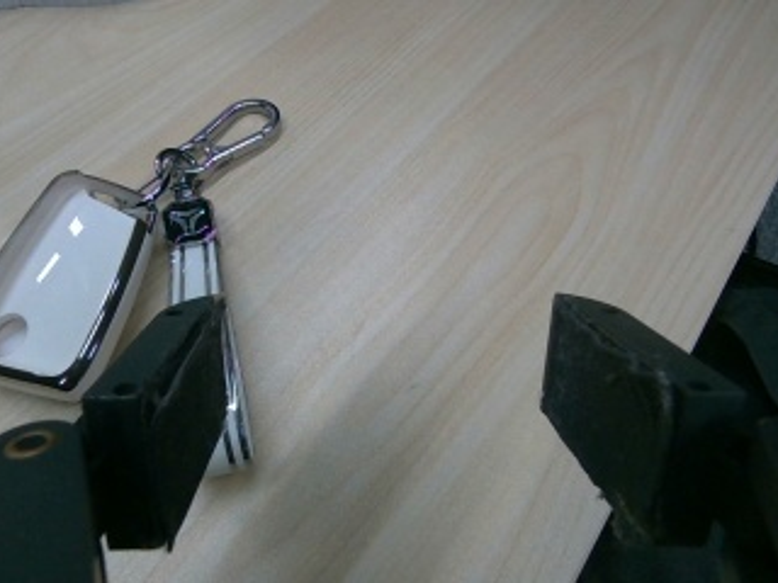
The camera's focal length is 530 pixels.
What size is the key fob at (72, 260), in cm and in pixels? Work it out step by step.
Actual size ≈ 6.7 cm
Opposite edges: (9, 386), (111, 184)
Apparent size = √((111 − 9)² + (386 − 184)²) = 226 px
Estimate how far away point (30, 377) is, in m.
0.137
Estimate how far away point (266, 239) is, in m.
0.173
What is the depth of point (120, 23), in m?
0.227
